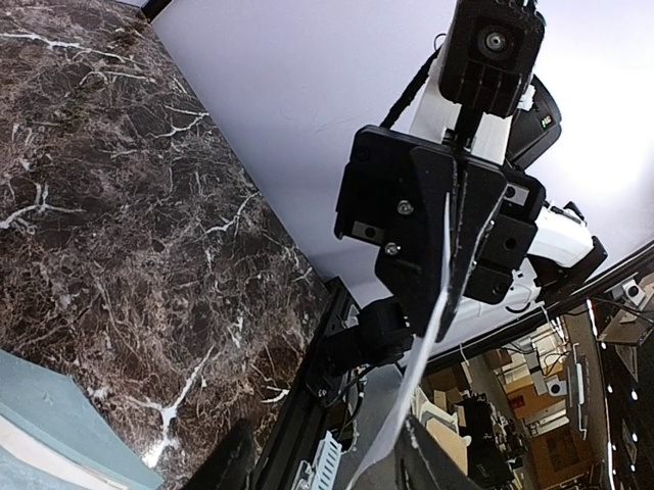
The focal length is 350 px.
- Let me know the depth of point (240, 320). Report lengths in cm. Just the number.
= 41.7
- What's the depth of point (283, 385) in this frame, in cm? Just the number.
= 42.2
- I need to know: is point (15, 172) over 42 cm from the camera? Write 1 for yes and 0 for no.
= 0
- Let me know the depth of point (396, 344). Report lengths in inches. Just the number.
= 17.8
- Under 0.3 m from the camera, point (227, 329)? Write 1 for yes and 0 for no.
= 0
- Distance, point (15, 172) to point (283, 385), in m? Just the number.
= 0.386
